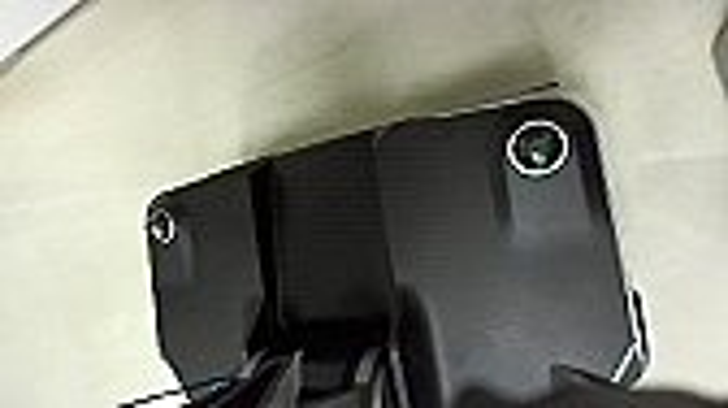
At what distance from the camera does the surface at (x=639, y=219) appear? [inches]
23.8 inches.

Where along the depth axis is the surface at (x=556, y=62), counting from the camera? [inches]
25.2 inches.

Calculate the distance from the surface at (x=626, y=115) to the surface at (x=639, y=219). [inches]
6.4 inches.

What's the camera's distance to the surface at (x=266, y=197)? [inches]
22.6 inches.

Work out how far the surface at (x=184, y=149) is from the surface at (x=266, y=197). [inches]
19.9 inches.

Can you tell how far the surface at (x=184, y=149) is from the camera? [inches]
37.9 inches.

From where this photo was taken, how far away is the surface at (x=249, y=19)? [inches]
33.2 inches.

